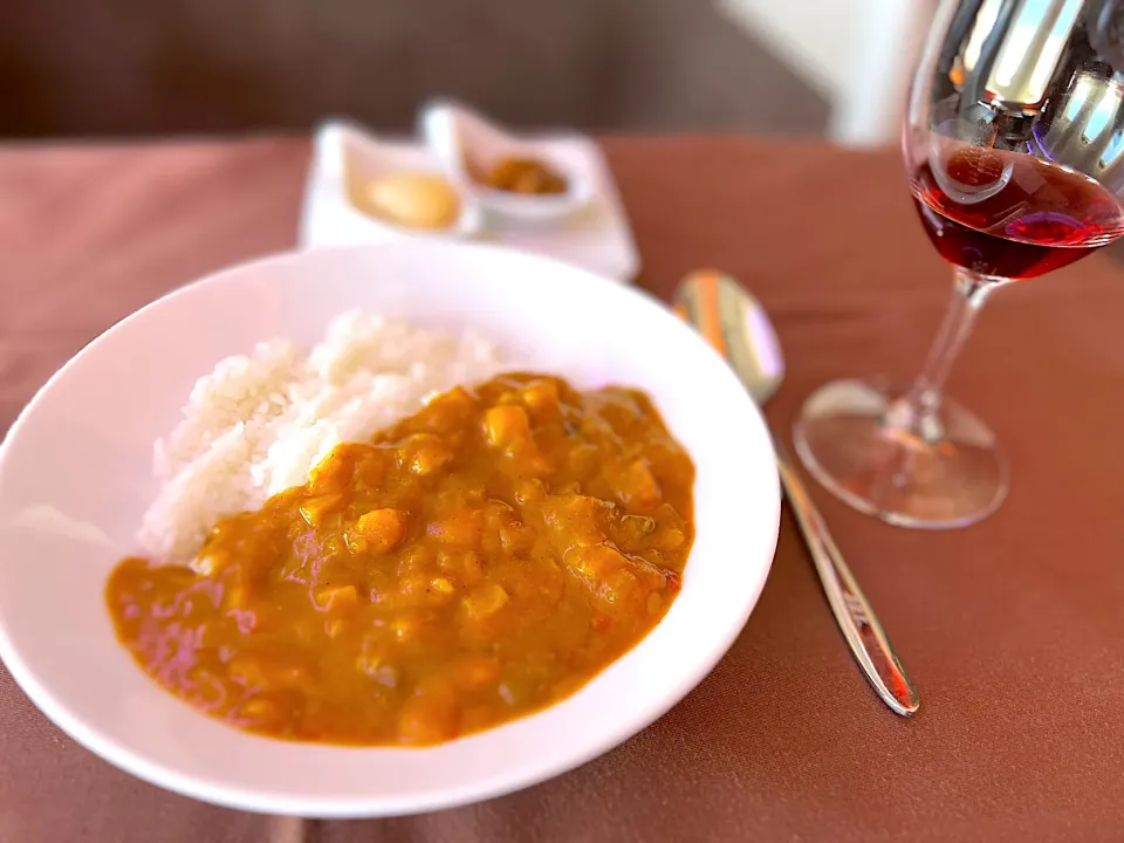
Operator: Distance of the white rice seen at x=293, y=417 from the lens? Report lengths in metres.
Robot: 0.402 metres
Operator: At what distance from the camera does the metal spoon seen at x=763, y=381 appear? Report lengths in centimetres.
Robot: 47.3 centimetres
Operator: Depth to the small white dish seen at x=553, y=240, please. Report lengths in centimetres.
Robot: 53.7 centimetres
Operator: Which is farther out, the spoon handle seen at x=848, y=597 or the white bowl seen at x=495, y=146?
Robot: The white bowl
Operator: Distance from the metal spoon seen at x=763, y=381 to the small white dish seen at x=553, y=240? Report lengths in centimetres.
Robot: 11.9 centimetres
